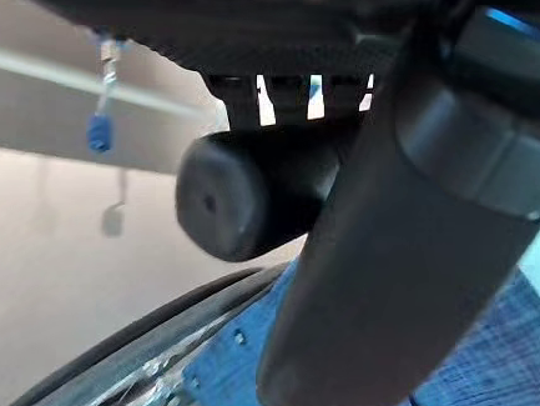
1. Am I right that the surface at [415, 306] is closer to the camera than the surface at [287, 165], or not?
Yes
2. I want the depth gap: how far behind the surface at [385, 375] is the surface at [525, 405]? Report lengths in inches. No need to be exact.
Approximately 4 in.
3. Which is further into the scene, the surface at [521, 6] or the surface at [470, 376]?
Looks like the surface at [470, 376].
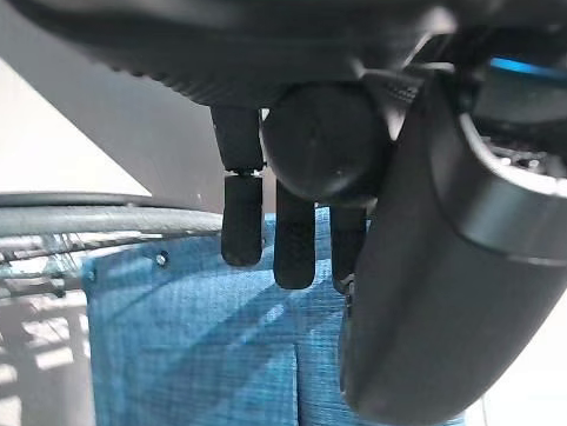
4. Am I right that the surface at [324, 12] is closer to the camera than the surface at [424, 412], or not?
Yes
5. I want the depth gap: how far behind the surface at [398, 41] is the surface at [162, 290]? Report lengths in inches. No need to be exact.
Approximately 8 in.
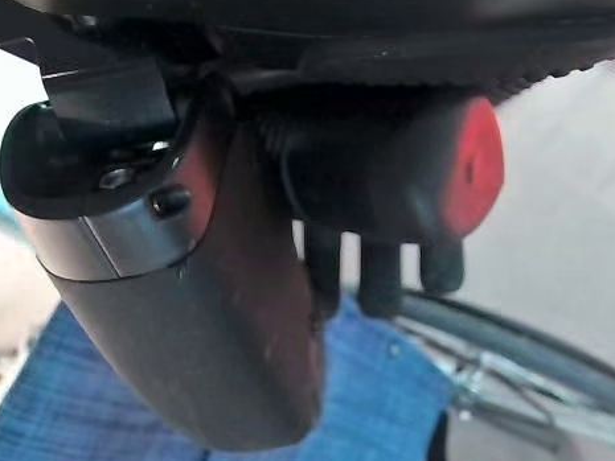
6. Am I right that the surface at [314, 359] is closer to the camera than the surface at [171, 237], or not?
No
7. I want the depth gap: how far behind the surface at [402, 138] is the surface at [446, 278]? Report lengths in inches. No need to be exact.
Approximately 2 in.
